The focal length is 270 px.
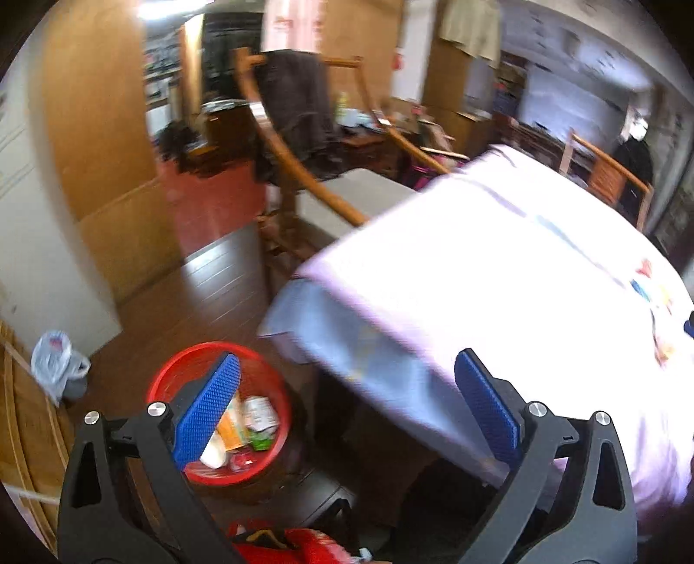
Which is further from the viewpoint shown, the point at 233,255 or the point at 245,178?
the point at 245,178

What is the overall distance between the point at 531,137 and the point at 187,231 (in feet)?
13.682

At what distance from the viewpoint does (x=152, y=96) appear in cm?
241.0

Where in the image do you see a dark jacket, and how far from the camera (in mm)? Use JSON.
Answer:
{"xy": [294, 116], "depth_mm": 658}

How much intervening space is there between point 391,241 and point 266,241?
699 millimetres

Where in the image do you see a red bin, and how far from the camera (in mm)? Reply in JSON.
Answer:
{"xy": [171, 375], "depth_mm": 320}

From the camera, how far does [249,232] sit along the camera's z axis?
157.7cm

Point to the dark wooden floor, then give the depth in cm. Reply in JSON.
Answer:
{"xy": [182, 299], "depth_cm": 112.0}

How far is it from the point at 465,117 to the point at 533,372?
240.9 centimetres

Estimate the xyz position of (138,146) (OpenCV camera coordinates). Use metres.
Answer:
(-0.997, -0.629, 0.866)

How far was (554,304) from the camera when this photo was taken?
8.65 inches

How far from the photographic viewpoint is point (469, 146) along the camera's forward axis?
2045mm

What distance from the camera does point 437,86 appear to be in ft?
6.079

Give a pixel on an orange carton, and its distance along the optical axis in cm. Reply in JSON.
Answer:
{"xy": [232, 427], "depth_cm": 34.9}

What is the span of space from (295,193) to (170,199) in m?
2.232

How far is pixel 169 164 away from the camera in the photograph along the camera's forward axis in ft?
9.138

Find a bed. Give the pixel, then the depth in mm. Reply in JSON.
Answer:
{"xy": [498, 269], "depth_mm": 238}

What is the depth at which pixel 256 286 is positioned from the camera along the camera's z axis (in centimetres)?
122.7

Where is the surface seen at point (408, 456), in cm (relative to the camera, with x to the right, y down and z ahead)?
(20.6, 59.6, 73.6)

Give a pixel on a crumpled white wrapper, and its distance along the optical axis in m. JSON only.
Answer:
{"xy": [260, 414], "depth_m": 0.364}

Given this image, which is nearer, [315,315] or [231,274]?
[315,315]

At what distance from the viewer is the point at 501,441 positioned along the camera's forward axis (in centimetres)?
6.3

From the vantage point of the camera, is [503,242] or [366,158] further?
[366,158]
